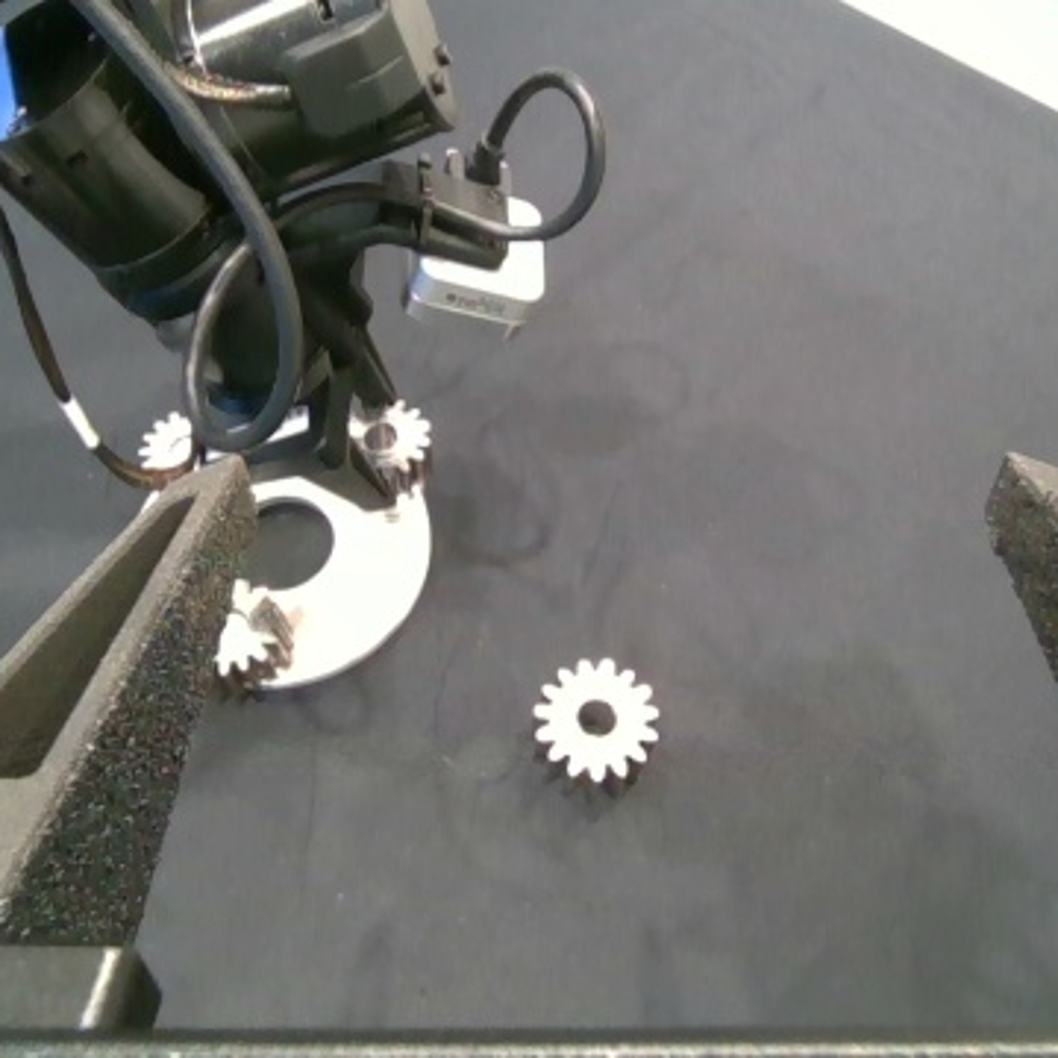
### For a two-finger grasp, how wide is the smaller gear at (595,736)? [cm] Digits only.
4.9

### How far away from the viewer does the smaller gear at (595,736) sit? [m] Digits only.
0.392

